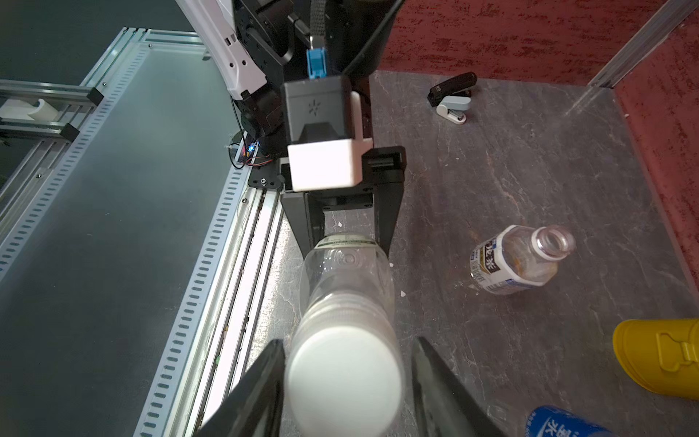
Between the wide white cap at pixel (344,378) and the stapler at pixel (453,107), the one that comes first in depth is the wide white cap.
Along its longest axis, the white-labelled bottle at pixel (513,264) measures 11 centimetres.
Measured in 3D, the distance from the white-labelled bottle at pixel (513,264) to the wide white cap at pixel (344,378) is 25 centimetres.
